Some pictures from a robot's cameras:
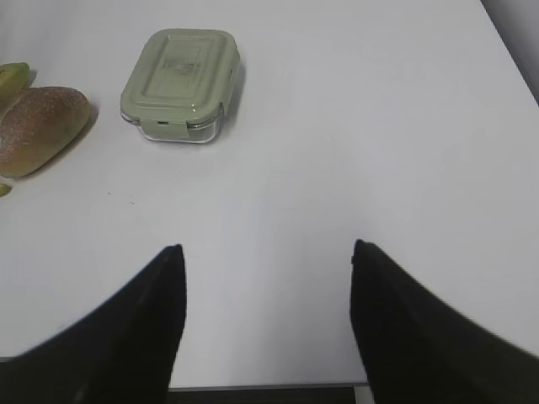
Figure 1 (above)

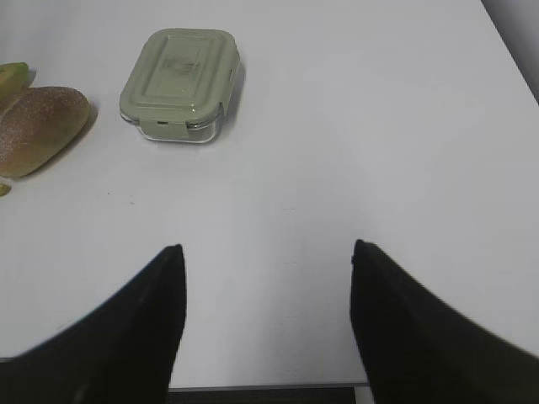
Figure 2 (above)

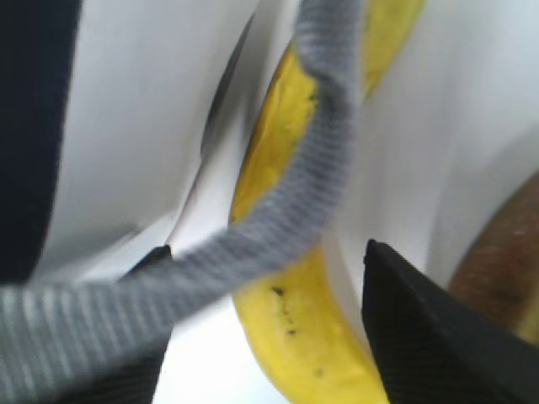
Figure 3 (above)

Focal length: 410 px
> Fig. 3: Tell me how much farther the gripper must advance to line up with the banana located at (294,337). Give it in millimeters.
13 mm
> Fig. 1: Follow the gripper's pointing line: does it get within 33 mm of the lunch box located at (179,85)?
no
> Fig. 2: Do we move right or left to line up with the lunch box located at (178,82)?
left
